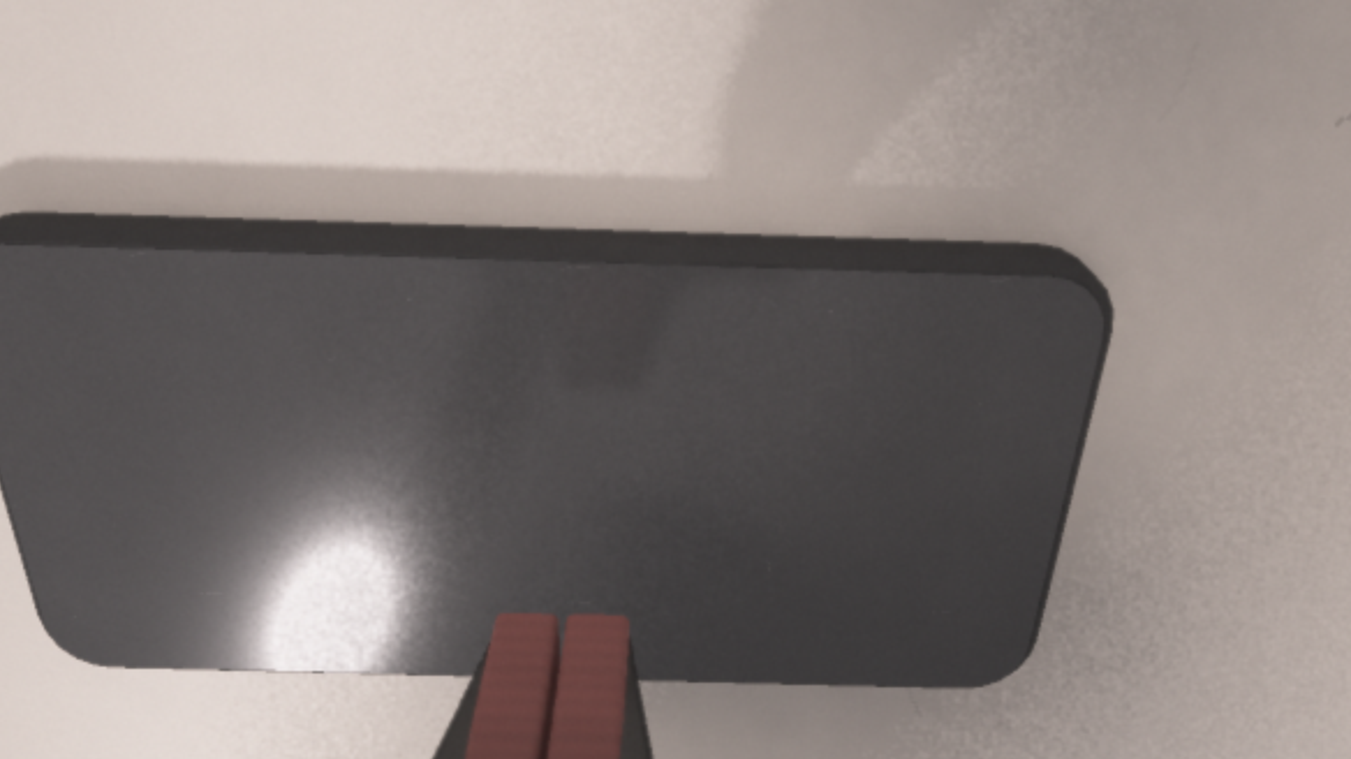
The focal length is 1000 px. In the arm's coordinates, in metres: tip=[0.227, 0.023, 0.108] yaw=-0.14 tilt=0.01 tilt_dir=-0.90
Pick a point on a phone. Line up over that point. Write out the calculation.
Phone: at (530, 440)
Going straight down, the gripper lands at: (587, 475)
Offset right in the picture ~ -0.008 m
Offset up in the picture ~ 0.005 m
Picture right, in the arm's axes = (cos(yaw), sin(yaw)) = (cos(-0.14), sin(-0.14)) = (0.990, -0.140)
Picture up, in the arm's axes = (-sin(yaw), cos(yaw)) = (0.140, 0.990)
Move = offset right * picture right + offset up * picture up = -0.008 * (0.990, -0.140) + 0.005 * (0.140, 0.990) = (-0.007, 0.006) m
Target = tip + move = (0.227, 0.023) + (-0.007, 0.006) = (0.220, 0.029) m
Length of the move = sqrt((-0.007)**2 + 0.006**2) = 0.009 m
Lined up already (within 0.02 m)? 0.009 < 0.02, so yes
